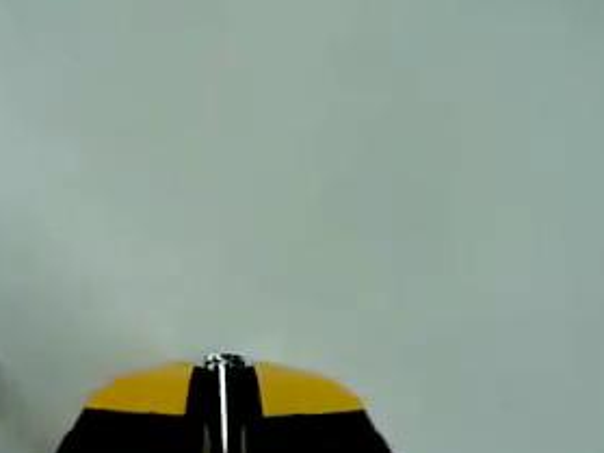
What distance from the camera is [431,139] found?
0.18 metres

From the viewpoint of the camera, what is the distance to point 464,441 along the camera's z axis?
12.5 cm

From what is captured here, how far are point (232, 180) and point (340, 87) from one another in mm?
65

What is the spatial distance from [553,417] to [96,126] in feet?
0.66

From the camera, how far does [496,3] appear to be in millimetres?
238

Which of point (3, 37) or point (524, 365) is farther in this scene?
point (3, 37)

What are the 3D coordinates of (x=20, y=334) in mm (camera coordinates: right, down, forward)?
(-86, 38, 121)

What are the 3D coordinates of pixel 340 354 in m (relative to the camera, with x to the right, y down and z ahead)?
(0.012, 0.039, 0.134)

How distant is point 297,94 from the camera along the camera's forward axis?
0.18 metres

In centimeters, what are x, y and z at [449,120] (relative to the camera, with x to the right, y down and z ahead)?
(6.4, -4.3, 18.4)

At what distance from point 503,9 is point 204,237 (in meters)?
0.22

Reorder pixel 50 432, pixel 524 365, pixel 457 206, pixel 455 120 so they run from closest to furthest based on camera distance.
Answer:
pixel 50 432, pixel 524 365, pixel 457 206, pixel 455 120

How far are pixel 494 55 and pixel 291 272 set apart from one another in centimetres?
15.9

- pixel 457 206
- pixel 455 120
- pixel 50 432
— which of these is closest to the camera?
pixel 50 432

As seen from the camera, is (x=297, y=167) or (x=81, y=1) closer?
(x=297, y=167)

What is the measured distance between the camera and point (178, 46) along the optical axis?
18.7 centimetres

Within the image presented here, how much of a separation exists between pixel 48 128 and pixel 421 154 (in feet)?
0.49

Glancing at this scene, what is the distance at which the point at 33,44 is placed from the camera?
179 millimetres

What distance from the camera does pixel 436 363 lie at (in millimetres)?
136

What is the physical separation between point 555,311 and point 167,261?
13.8 cm

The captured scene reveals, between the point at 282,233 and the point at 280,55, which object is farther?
the point at 280,55

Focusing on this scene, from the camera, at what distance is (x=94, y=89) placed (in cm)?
16.9

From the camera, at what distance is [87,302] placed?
13.0 centimetres
